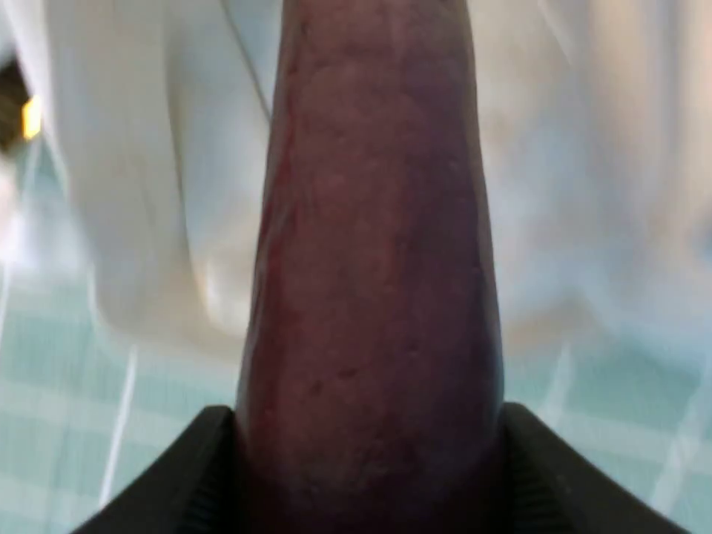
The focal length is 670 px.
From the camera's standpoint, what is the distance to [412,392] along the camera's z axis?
88mm

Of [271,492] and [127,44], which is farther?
[127,44]

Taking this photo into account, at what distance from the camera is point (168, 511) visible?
0.075 m

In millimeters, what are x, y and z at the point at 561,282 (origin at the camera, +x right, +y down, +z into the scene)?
(71, 5, 237)

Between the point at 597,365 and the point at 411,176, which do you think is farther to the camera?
the point at 597,365

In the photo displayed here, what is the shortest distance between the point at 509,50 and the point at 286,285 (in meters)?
0.149

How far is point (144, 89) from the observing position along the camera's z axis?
0.639 ft

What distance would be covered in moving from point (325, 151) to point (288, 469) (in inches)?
1.76

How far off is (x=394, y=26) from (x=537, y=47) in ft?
0.402

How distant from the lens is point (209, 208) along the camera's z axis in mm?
222

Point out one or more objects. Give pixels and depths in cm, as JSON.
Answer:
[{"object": "bag", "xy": [145, 185], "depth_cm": 20.9}, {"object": "dark purple-brown eggplant", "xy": [369, 259], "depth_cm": 9.2}]

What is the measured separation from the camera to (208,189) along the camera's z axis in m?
0.218

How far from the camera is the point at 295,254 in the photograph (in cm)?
9.4

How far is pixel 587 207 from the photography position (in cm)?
22.3

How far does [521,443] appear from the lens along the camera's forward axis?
0.327ft

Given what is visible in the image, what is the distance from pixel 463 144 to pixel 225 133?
125 mm

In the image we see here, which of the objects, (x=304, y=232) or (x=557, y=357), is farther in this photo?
(x=557, y=357)

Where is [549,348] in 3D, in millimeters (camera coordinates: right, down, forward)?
(72, 31, 257)
